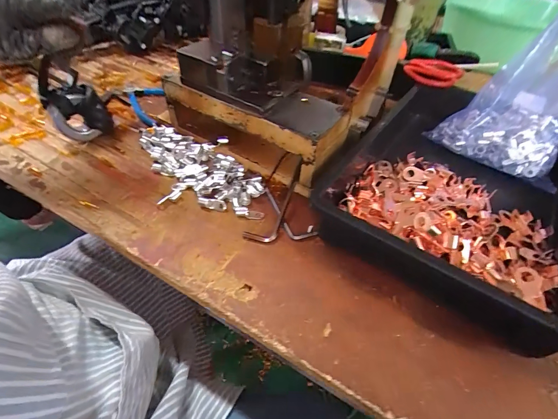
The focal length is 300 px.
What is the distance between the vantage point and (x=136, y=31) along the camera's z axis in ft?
2.076

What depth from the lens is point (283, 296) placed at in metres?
0.283

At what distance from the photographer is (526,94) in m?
0.414

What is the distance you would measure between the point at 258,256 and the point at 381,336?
0.139 metres

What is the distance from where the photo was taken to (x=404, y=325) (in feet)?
0.887

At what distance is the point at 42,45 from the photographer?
0.923ft

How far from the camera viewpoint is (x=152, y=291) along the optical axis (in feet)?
1.677

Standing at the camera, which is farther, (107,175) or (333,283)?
(107,175)

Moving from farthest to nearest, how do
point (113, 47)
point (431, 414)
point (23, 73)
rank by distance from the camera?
point (113, 47), point (23, 73), point (431, 414)

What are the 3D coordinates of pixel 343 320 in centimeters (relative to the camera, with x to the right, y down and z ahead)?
(5.9, 10.1, 27.2)

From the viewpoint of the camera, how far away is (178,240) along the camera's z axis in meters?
0.324

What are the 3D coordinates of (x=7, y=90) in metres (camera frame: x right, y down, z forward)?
(-0.483, -0.211, 0.531)

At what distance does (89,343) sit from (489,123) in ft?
1.871

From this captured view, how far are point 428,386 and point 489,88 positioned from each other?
38.1 centimetres

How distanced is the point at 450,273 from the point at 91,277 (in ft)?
1.580

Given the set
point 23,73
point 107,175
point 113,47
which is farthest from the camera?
point 113,47

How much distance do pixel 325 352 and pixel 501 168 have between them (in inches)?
14.01

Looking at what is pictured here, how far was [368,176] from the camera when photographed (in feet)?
1.254

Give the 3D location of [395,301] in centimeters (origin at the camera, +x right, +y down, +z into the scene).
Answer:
(11.2, 8.8, 28.6)

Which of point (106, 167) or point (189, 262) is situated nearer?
point (189, 262)

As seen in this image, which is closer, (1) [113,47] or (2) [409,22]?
(2) [409,22]

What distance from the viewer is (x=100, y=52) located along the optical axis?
66.0 cm

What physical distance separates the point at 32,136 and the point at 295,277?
440 millimetres
